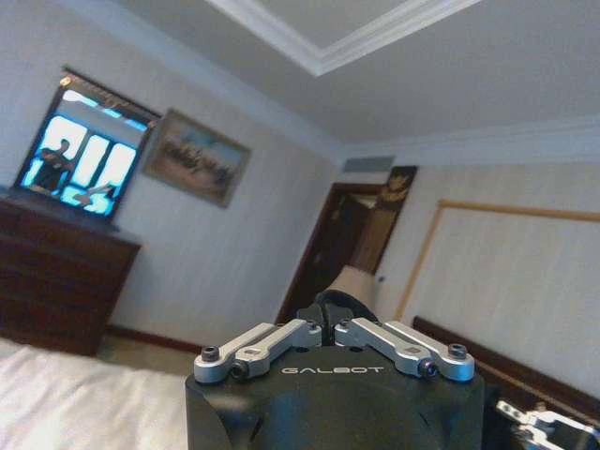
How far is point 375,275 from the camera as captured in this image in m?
2.816

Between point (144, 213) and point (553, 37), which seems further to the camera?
point (144, 213)

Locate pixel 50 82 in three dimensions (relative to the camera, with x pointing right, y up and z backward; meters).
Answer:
(-1.840, 1.081, -2.681)

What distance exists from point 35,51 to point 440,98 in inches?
111.18

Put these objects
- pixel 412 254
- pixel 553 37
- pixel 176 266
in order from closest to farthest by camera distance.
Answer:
1. pixel 553 37
2. pixel 412 254
3. pixel 176 266

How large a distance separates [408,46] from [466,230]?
113.6 centimetres

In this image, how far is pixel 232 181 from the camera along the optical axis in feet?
11.183

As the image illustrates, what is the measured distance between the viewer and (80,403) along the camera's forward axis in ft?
3.467

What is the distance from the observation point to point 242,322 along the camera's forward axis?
11.922 ft

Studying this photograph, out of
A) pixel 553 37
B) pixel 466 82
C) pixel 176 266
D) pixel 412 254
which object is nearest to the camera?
pixel 553 37

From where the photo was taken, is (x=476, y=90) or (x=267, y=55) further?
(x=267, y=55)

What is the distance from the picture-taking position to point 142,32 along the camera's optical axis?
9.527 ft

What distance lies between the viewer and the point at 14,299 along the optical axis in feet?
7.802

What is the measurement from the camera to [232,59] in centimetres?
292.4

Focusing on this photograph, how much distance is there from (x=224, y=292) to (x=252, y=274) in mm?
322

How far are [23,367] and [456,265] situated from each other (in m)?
2.141

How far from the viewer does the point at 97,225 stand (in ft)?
8.761

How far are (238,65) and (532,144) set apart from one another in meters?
2.197

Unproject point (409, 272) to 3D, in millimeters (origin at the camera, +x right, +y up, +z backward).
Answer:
(741, -294, -2542)

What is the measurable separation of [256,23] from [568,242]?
2.181 m

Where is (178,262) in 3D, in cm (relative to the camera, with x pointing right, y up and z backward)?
(-109.5, -28.9, -328.6)

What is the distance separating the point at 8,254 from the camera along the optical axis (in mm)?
2340

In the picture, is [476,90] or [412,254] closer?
[476,90]
